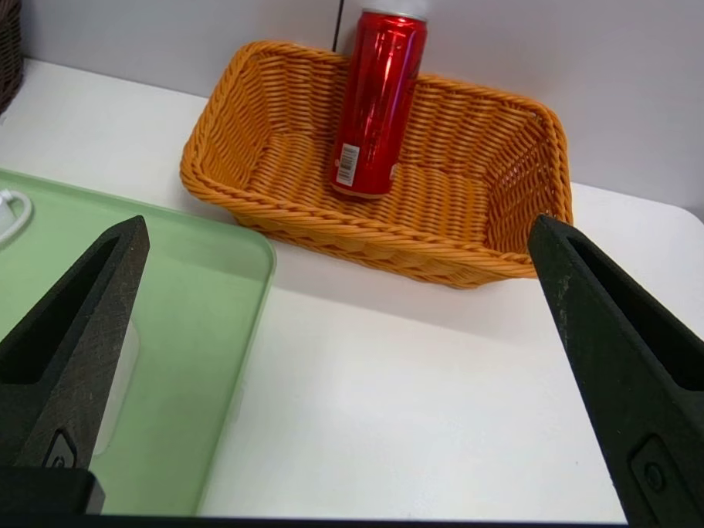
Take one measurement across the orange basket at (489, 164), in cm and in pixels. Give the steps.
Actual span ≈ 29.7 cm
Opposite edges: (198, 120), (571, 213)
Span in pixels = √((571 - 198)² + (213 - 120)²) = 384 px
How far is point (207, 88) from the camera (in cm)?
54.0
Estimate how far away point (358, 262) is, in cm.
43.6
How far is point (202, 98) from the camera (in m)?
0.55
